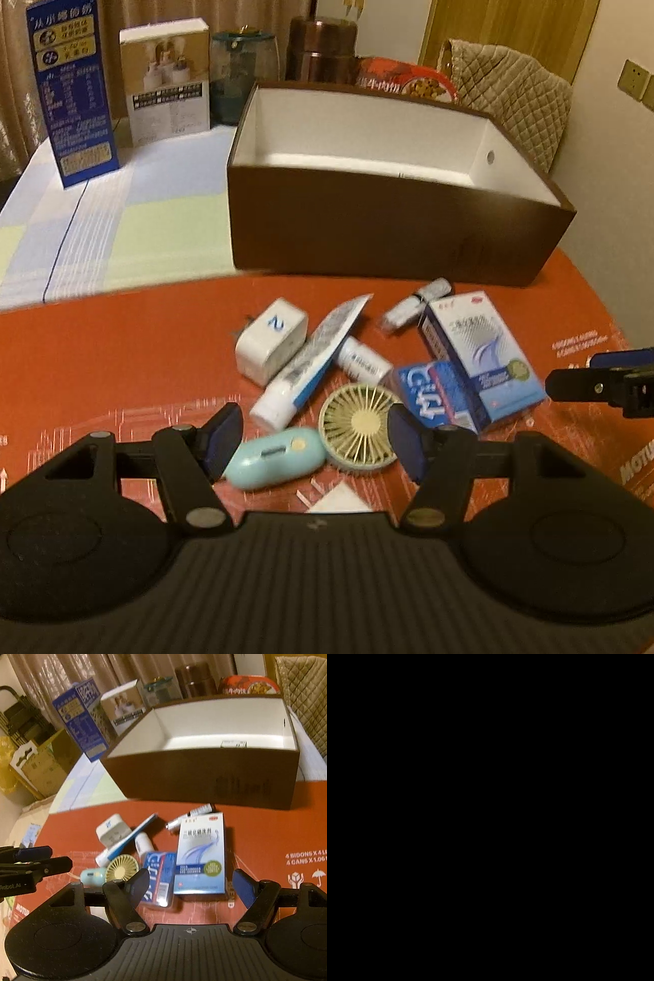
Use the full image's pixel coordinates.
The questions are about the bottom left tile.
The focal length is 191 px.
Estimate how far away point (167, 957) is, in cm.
4.4
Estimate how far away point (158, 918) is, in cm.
24.4
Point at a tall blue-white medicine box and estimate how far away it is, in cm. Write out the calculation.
Pixel: (200, 857)
Endpoints: (176, 853), (225, 853)
Size in pixels = 225 - 176 = 49 px
Real size ≈ 6.4 cm
Depth = focal length * real size / size in pixels = 191 * 6.4 / 49 = 24.9 cm
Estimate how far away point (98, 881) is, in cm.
27.3
